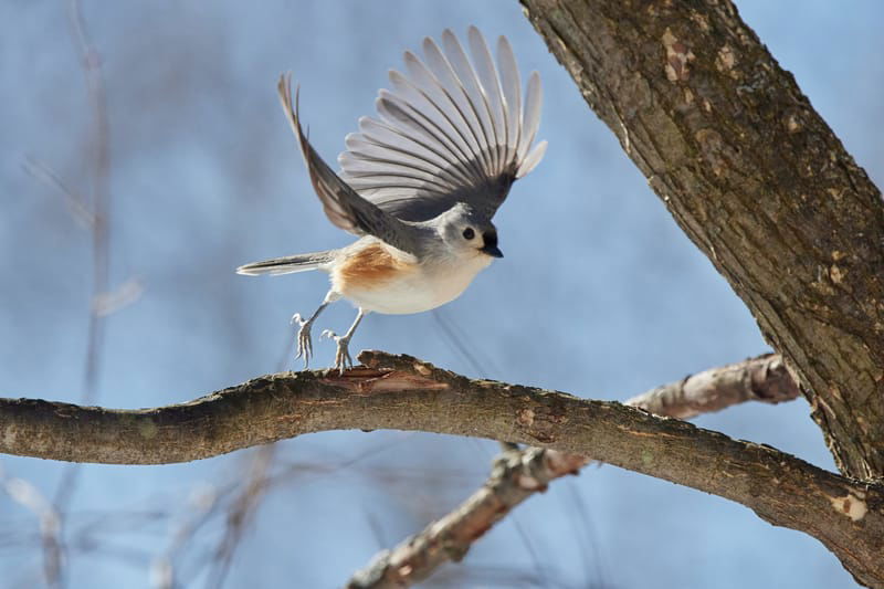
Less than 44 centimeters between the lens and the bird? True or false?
false

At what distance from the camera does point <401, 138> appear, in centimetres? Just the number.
58.0

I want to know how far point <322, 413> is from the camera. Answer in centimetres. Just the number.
45.2

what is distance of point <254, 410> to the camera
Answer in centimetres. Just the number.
44.4

